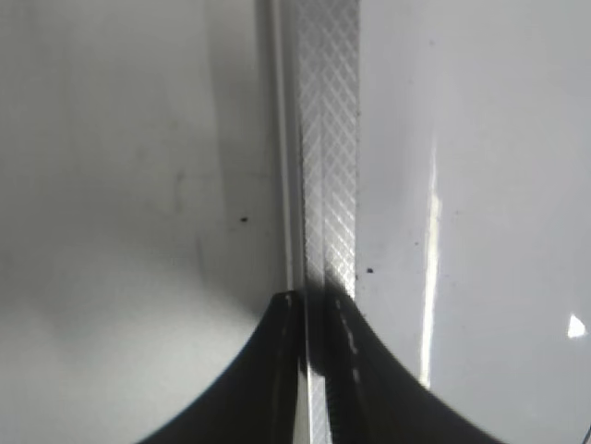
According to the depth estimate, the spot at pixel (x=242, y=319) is 122 millimeters from the camera.
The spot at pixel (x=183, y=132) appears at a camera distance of 101 millimeters.
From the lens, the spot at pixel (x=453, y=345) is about 145 millimeters away.
